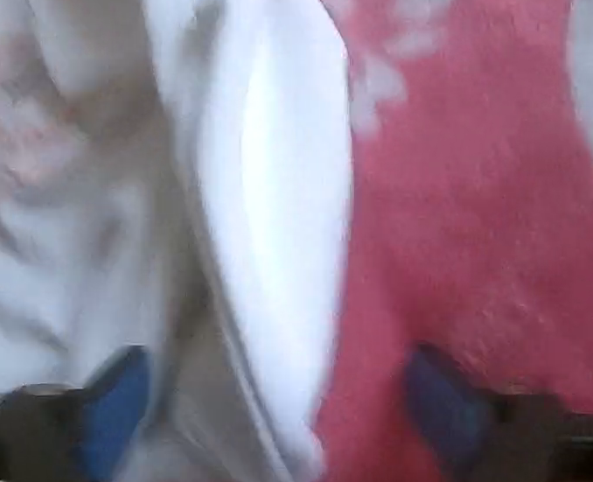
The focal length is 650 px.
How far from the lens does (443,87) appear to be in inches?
6.52

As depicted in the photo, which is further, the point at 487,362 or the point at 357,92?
the point at 357,92

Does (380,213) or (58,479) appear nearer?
(58,479)

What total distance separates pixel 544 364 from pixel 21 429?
10.1cm

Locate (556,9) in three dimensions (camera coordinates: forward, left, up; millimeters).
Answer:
(146, -65, 57)

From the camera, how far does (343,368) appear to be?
15.5cm

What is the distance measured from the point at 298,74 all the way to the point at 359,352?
7.2 cm

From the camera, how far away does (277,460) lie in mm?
138

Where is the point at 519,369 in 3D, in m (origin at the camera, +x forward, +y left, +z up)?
(0.131, -0.047, -0.027)

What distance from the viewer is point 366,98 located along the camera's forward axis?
177 mm

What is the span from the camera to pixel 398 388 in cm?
14.5

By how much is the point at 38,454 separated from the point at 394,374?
92 mm

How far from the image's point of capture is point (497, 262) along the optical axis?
0.141 m

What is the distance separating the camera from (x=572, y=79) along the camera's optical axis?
0.453ft

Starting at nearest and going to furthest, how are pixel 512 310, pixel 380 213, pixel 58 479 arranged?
pixel 58 479
pixel 512 310
pixel 380 213

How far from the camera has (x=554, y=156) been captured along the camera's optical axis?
13.7 centimetres

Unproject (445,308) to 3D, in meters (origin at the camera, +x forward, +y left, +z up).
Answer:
(0.147, -0.034, -0.015)

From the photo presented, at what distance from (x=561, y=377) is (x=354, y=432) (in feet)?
0.159

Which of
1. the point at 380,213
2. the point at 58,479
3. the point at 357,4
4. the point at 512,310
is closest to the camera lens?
the point at 58,479

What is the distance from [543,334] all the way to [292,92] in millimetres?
84

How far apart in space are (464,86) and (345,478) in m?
0.100

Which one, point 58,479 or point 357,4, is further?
point 357,4

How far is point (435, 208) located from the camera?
15.6cm
